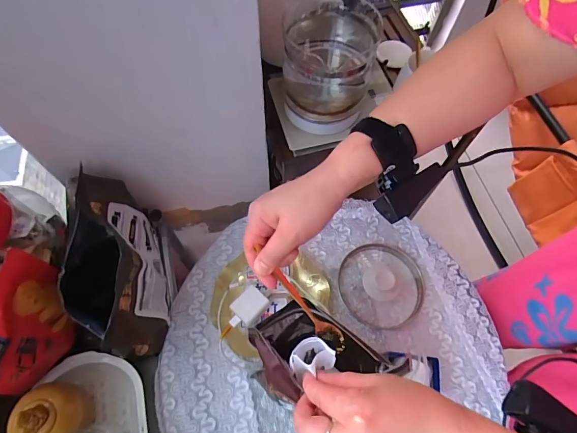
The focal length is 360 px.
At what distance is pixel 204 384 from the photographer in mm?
578

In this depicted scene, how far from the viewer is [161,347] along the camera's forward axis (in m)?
0.607

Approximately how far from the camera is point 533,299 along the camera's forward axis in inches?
22.66

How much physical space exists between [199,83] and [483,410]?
0.661 m

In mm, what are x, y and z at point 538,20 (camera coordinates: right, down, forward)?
(189, -149, 271)

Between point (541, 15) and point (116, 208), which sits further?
point (116, 208)

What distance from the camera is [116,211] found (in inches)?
22.32

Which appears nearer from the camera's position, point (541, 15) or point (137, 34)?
point (541, 15)

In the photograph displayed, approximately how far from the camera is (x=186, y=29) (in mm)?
430

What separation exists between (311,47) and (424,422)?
1.925 feet

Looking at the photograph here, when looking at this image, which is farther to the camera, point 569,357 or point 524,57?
point 569,357

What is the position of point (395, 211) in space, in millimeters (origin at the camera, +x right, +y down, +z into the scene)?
(104, -5, 345)

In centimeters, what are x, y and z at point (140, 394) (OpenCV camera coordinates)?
(-22.9, 27.6, 55.6)

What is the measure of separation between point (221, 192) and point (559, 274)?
59.9 cm

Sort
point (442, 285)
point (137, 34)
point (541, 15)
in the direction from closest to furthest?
point (541, 15) < point (137, 34) < point (442, 285)

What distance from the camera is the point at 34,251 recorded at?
49.8 centimetres

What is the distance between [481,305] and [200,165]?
1.864 ft

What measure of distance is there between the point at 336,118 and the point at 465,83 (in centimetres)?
32.5

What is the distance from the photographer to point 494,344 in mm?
608

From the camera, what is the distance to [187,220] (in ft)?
2.697

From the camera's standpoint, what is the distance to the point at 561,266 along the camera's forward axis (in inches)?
20.95

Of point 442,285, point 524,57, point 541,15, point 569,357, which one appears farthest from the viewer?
point 442,285

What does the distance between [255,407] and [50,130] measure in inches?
20.58
